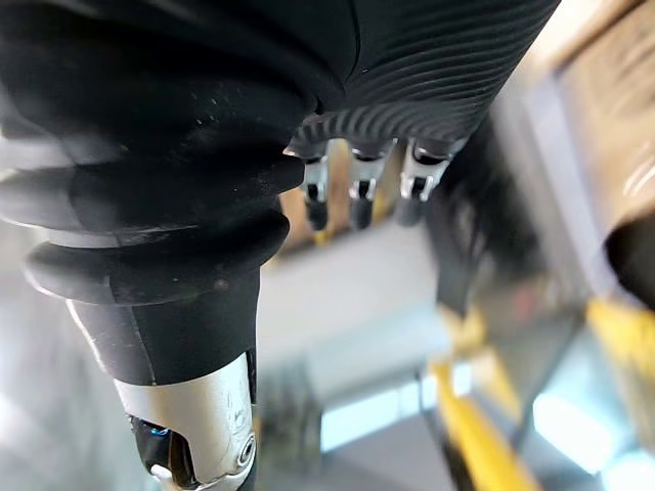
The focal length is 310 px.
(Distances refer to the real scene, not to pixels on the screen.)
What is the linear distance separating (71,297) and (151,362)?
0.94 inches

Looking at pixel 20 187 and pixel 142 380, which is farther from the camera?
pixel 142 380

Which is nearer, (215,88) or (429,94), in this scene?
(215,88)

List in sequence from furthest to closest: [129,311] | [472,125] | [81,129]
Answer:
[472,125] → [129,311] → [81,129]

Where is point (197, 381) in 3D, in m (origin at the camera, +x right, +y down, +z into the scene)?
(-0.032, 0.032, 0.082)

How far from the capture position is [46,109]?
4.0cm

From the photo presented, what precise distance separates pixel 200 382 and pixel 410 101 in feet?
0.298

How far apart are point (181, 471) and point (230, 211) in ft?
0.264

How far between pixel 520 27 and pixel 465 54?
0.010m

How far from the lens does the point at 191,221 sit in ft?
0.183

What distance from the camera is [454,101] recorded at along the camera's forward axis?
82 mm

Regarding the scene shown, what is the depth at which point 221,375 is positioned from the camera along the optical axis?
3.37 inches

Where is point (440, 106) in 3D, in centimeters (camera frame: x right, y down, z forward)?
(3.3, -4.2, 8.5)

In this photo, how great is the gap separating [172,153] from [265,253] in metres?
0.029

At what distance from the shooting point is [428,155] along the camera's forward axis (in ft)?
0.464

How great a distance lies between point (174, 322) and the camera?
0.071 meters

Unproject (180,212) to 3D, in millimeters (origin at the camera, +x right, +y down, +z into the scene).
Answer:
(-24, -8, 53)

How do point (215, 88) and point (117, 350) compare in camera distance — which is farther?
point (117, 350)

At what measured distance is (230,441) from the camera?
96mm

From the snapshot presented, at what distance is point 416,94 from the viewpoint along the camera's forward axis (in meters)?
0.076

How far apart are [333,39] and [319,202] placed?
124mm

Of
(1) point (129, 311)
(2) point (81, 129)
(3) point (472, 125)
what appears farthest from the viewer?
(3) point (472, 125)

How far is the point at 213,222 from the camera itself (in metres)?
0.061
